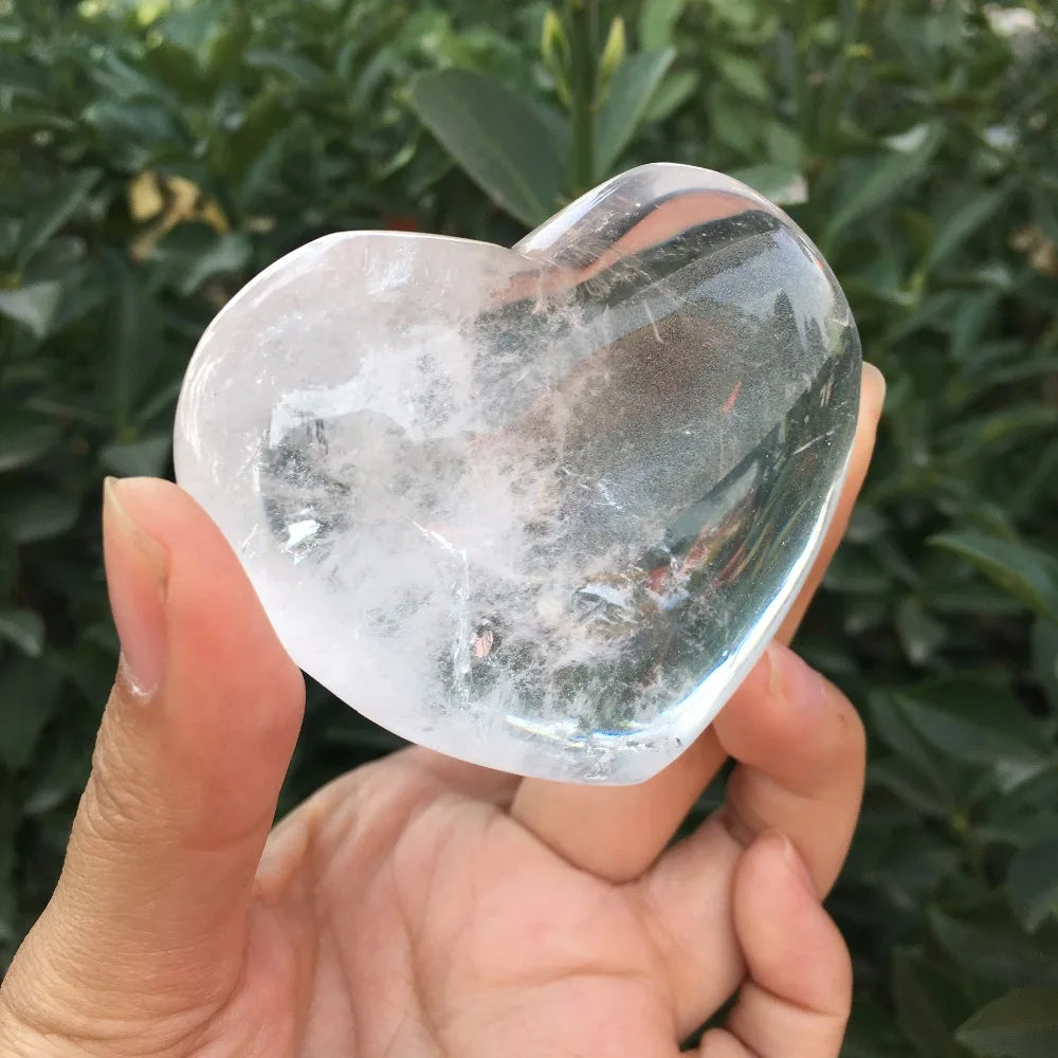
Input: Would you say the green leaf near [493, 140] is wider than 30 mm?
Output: No
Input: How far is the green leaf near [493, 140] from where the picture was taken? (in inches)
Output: 11.0
